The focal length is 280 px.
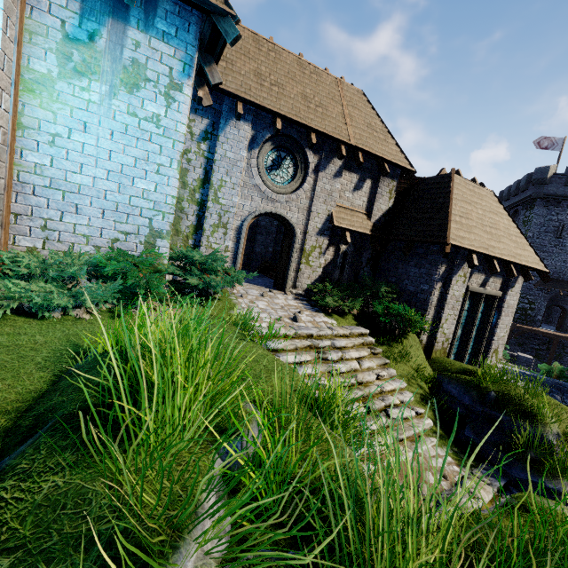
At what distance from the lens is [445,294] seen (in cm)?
1056

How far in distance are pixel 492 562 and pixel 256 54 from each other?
12.9 m

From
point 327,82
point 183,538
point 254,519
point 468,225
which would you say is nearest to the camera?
point 183,538

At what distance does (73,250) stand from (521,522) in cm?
690

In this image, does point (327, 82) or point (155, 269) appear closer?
point (155, 269)

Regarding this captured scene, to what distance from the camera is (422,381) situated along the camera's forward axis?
8.30 meters

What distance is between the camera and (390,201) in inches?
485

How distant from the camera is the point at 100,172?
18.3ft

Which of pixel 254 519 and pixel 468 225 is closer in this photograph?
pixel 254 519

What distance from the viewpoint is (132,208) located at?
593 centimetres

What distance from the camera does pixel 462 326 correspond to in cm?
1184

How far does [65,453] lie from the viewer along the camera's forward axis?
1.62 metres

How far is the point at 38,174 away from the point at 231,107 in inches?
231

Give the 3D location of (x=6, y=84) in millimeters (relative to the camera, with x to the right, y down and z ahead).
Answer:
(-4044, -2905, 4141)

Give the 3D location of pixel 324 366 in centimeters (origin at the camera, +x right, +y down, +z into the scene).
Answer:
(100, 203, 703)

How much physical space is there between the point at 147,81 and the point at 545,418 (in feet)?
37.4

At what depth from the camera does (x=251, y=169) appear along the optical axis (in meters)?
9.62

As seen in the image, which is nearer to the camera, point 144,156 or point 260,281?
point 144,156

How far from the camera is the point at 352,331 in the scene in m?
8.63

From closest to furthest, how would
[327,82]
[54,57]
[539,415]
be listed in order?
1. [54,57]
2. [539,415]
3. [327,82]

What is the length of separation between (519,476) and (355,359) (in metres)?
4.09

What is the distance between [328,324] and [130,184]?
249 inches

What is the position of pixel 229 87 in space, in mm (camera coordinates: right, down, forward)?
(-1653, -5954, 8602)
